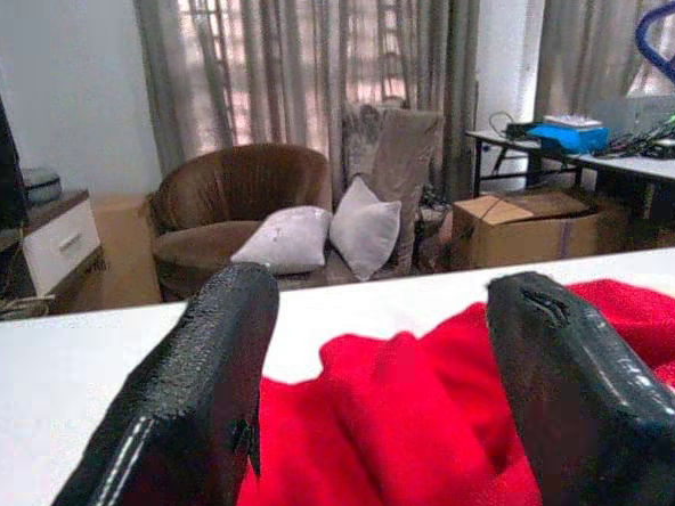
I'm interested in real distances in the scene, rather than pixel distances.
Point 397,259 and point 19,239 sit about 102.8 centimetres from each other.
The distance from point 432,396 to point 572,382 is 9.6 centimetres.
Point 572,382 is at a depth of 6.7 centimetres.
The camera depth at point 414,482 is 13.5 centimetres.
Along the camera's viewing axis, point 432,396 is 15.8 centimetres out.
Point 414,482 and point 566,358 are 8.5 centimetres apart.
